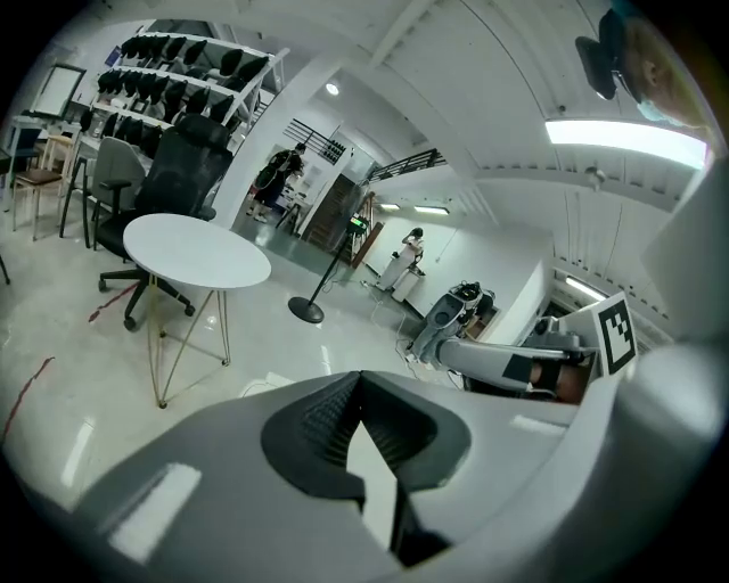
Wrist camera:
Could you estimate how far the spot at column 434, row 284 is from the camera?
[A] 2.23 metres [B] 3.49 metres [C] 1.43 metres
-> [B]
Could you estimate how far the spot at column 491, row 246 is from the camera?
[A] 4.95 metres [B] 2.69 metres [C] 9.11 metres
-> [B]
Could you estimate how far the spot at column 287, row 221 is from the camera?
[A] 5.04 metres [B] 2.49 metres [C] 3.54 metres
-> [C]
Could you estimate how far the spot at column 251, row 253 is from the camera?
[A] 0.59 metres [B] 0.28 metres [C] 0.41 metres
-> [A]
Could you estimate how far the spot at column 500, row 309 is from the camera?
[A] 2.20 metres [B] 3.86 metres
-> [A]
